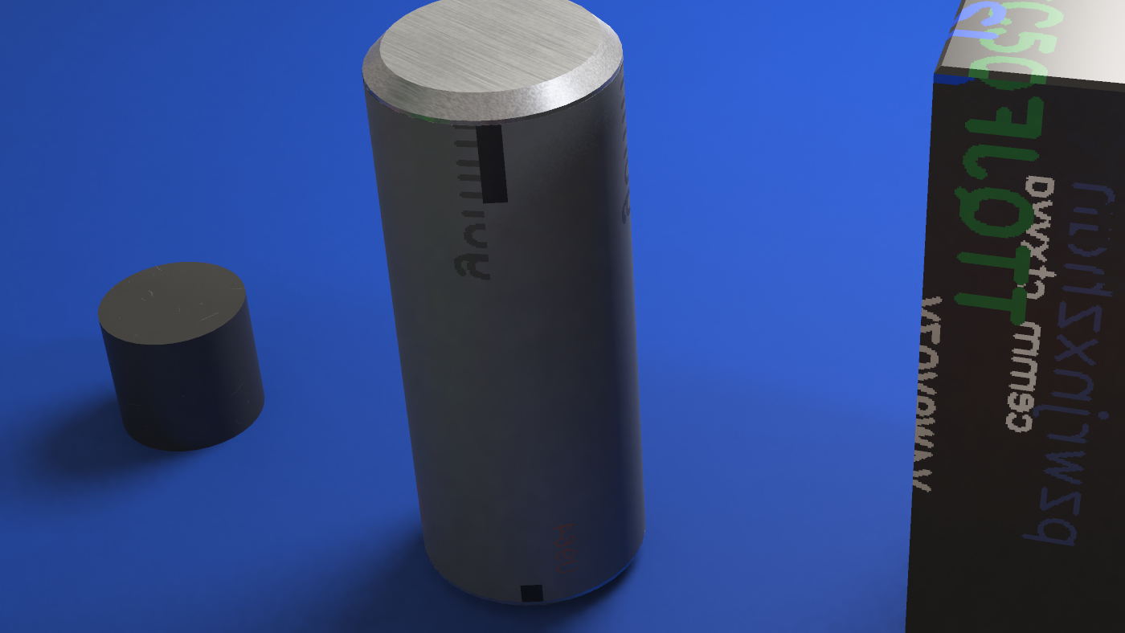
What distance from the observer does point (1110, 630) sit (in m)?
0.296

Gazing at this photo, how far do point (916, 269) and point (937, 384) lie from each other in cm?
28.7

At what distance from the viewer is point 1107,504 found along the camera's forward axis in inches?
11.15

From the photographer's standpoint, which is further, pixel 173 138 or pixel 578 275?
pixel 173 138

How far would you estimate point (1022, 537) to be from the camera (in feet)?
0.957

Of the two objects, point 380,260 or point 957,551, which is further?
point 380,260

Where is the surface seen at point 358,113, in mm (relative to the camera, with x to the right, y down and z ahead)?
(-68, -67, 660)

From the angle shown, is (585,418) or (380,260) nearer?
(585,418)

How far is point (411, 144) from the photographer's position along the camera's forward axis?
0.391 meters

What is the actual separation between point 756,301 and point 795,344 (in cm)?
2.3

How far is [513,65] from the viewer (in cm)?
39.1

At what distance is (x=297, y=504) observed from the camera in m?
0.494

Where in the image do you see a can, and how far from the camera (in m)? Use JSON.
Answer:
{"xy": [513, 290], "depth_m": 0.404}

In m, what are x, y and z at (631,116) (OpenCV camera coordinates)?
(0.022, -0.065, 0.647)

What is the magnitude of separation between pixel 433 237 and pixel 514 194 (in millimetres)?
21

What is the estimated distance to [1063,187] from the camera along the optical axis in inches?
10.13

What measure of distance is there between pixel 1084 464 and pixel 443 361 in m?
0.171

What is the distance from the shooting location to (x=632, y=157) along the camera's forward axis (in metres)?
0.625
